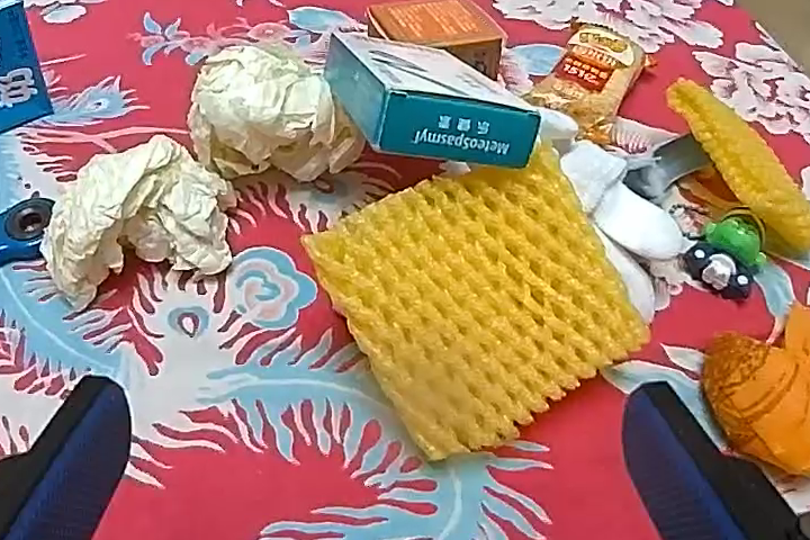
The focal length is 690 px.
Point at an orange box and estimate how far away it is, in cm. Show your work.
Pixel: (453, 24)
Opposite edges: (382, 3), (502, 47)
Size in the image = √((502 - 382)² + (47 - 3)²) = 128 px
Actual size ≈ 5.8 cm
Depth = focal length · actual size / size in the image = 690 · 5.8 / 128 = 31.3 cm
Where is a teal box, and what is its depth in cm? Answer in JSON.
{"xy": [410, 100], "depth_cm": 19.1}
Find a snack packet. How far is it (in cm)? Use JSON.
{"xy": [591, 80], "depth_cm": 30.9}
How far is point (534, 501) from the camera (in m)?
0.187
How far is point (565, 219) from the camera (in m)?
0.209
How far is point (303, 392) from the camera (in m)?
0.213
